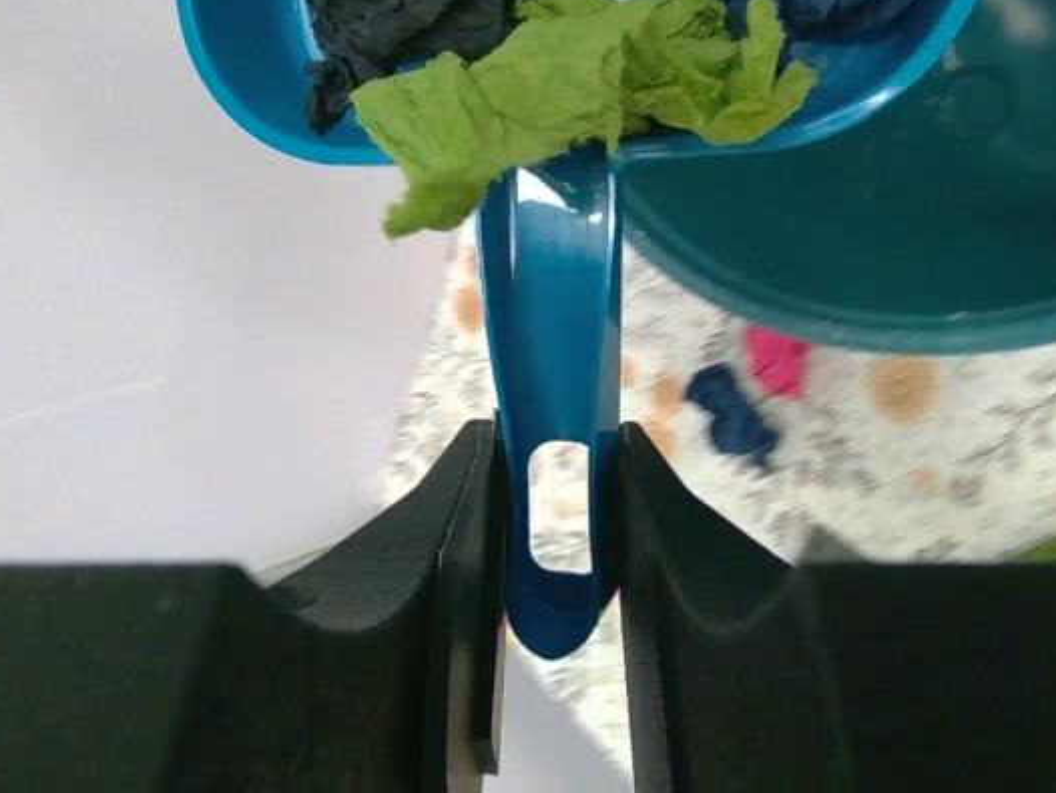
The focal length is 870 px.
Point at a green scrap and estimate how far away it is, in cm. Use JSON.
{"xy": [609, 69], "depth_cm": 10.0}
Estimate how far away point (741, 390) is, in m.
0.54
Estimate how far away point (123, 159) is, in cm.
48.7
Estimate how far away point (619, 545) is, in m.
0.12
